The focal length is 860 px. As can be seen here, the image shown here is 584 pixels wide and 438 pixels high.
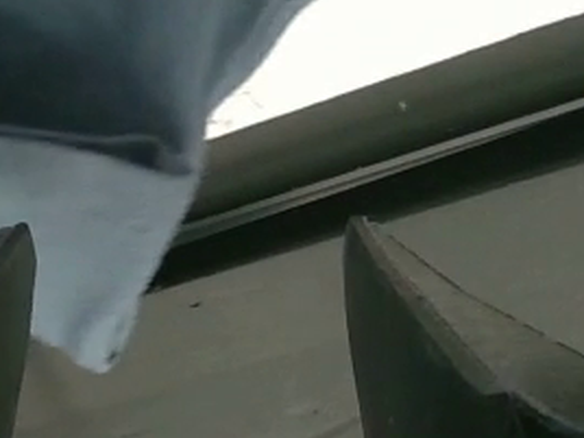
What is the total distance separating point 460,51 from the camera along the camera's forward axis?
0.18 metres

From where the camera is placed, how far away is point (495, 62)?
0.598 ft

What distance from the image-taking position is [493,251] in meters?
0.21

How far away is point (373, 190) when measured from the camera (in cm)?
20.2

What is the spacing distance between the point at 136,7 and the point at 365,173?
6.6cm

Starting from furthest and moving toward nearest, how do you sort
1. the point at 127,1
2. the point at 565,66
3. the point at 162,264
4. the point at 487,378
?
the point at 162,264 → the point at 565,66 → the point at 127,1 → the point at 487,378

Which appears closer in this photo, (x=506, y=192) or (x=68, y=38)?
(x=68, y=38)

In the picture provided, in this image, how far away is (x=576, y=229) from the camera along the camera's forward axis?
0.696 ft

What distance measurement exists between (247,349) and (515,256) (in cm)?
7.2

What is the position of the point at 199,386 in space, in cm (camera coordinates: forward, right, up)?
(23.6, -2.6, -4.5)

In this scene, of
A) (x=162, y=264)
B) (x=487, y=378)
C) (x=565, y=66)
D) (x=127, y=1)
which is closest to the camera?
(x=487, y=378)

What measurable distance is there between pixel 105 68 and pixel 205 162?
0.03 metres

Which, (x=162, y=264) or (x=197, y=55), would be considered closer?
(x=197, y=55)

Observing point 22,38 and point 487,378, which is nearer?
point 487,378

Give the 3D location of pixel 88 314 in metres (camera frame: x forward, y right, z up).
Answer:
(0.193, -0.046, -0.022)

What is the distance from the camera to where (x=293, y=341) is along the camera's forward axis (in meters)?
0.23

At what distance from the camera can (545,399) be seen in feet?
0.26

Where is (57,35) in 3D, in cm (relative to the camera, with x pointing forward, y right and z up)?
(16.4, -4.7, 3.6)

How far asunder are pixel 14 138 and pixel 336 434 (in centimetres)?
13.3

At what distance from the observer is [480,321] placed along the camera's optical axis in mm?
103

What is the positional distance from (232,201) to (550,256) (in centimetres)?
7.9

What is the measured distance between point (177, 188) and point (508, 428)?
0.346 ft

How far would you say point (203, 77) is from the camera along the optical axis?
0.576 ft
